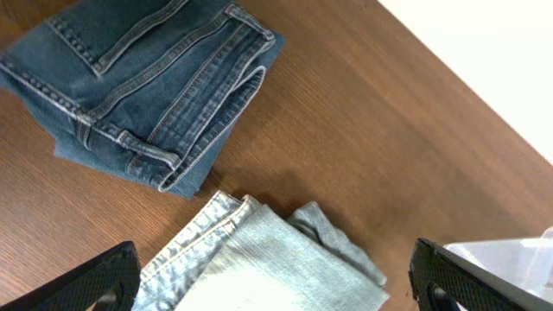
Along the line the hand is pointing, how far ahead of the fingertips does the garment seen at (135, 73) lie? 21.6 centimetres.
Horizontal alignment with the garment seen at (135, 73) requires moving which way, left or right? Left.
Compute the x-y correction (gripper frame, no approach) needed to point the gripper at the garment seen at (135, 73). Left 14.2 centimetres / up 2.3 centimetres.
